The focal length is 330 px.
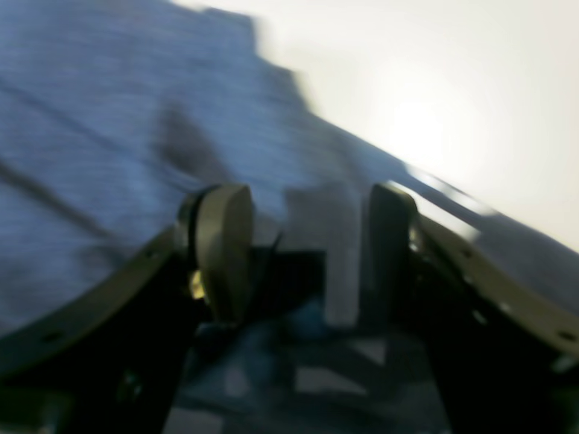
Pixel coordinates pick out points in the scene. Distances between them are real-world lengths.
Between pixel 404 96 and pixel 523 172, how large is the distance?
6.2 centimetres

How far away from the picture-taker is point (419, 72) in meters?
0.140

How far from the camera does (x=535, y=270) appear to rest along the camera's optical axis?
0.412 feet

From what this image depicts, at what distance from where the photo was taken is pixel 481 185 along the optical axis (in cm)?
13.7

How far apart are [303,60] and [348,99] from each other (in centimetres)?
2.7

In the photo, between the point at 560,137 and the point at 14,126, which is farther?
the point at 14,126

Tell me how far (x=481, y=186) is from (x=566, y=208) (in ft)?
0.126

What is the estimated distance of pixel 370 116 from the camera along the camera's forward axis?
14.3cm

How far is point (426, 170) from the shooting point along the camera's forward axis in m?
0.141

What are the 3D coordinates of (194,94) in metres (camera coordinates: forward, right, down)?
(0.154, -0.042, -0.055)

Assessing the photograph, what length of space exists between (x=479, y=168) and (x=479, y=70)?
0.043 m

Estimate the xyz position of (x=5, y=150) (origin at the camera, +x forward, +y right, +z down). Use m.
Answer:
(0.181, -0.141, -0.033)

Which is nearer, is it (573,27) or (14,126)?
(573,27)

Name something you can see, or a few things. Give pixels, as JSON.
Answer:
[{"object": "t-shirt", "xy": [61, 120]}]

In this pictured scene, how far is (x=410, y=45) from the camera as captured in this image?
140mm

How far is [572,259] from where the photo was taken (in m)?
0.127

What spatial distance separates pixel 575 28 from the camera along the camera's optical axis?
0.129 metres
